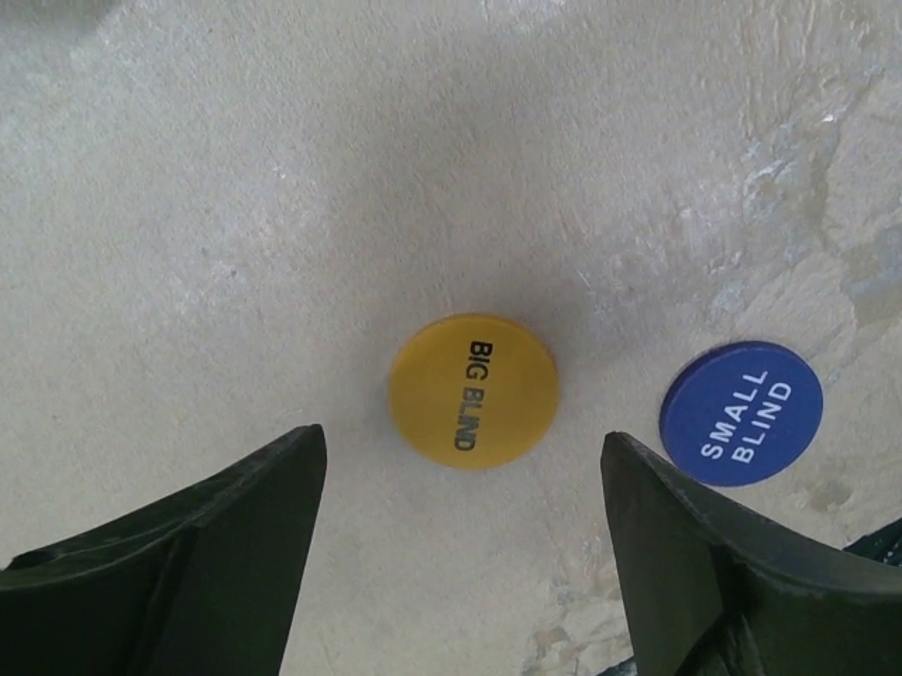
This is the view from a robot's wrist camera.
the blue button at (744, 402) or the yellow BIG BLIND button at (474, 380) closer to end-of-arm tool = yellow BIG BLIND button
